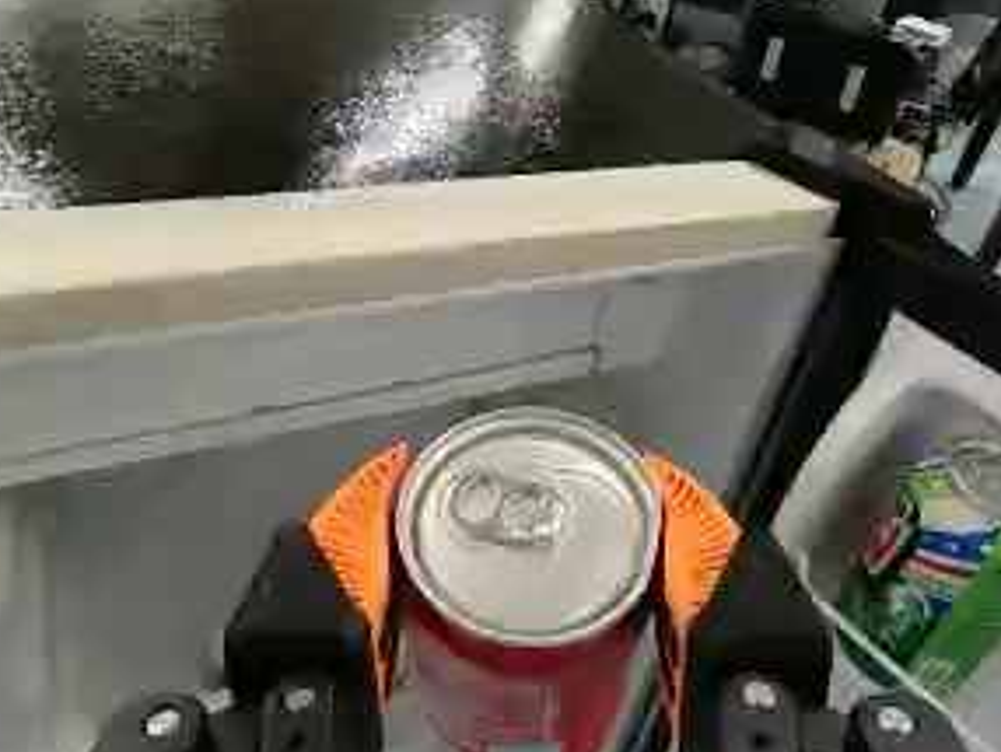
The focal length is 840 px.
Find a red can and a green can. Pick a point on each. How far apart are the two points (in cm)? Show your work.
Red can: at (530, 505), depth ≈ 15.6 cm
Green can: at (974, 540), depth ≈ 33.2 cm
Gap in the image plane ≈ 18.1 cm
Depth gap = 33.2 − 15.6 = 17.6 cm
Total distance = √(gap in the image plane² + depth gap²) = √(18.1² + 17.6²) = 25.2 cm
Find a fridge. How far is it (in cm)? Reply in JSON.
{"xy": [64, 267], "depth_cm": 26.6}
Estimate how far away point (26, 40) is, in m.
0.403
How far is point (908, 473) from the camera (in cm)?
36.4
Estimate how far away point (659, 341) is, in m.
0.539
